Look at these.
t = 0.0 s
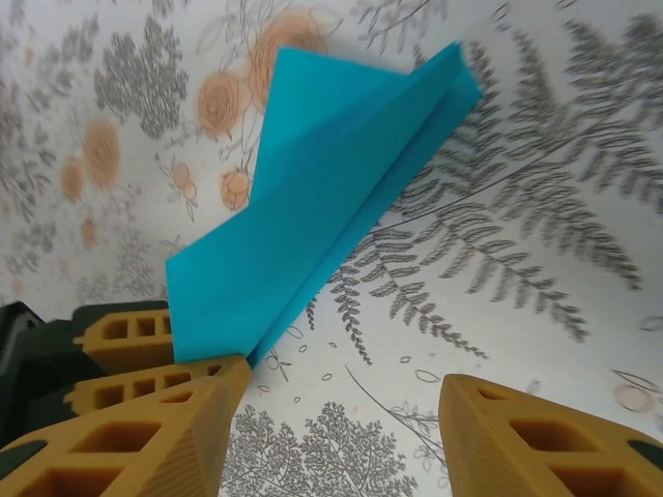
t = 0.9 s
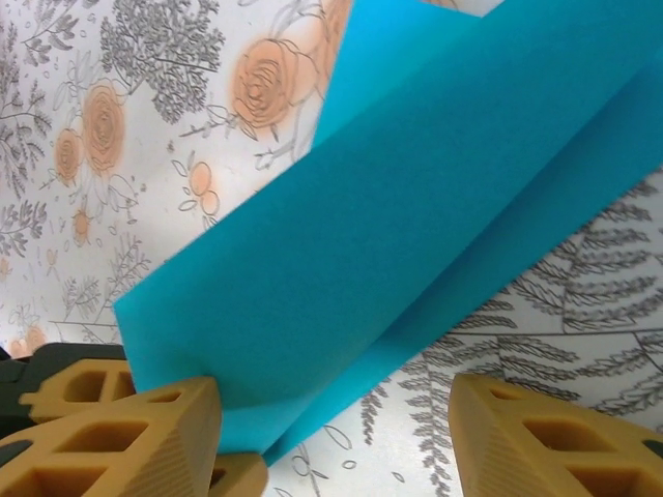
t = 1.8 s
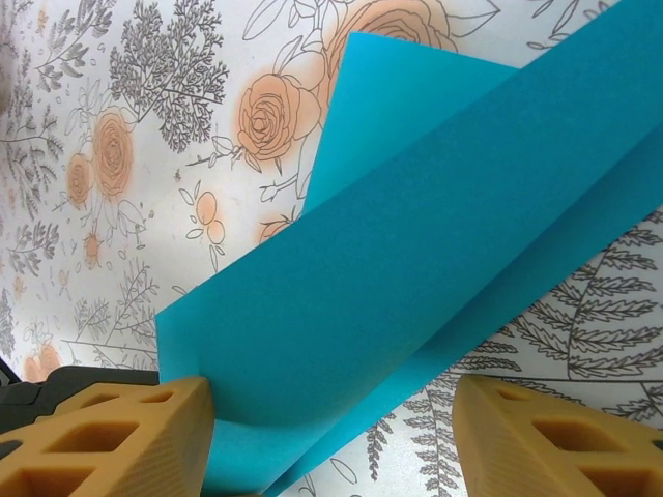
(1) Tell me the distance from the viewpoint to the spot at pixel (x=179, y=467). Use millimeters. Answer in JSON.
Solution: {"estimate_mm": 76}
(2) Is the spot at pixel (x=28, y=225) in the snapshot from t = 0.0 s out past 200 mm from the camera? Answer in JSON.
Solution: {"estimate": true}
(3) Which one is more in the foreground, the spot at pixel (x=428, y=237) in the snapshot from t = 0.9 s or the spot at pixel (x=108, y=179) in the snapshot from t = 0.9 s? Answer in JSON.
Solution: {"estimate": "spot at pixel (x=428, y=237) in the snapshot from t = 0.9 s"}
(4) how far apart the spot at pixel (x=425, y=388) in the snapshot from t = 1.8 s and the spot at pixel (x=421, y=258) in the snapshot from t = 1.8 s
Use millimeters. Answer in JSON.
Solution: {"estimate_mm": 44}
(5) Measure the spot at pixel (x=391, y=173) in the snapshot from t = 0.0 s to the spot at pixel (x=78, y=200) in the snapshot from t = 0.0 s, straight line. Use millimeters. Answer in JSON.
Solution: {"estimate_mm": 228}
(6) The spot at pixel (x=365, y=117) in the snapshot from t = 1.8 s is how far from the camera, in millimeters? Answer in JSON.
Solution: {"estimate_mm": 98}
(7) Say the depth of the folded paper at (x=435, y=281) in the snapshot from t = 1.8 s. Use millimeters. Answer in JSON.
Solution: {"estimate_mm": 73}
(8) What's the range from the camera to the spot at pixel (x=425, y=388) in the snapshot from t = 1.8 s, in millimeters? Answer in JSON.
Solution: {"estimate_mm": 100}
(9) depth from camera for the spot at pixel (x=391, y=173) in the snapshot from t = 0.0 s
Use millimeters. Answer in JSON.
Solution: {"estimate_mm": 136}
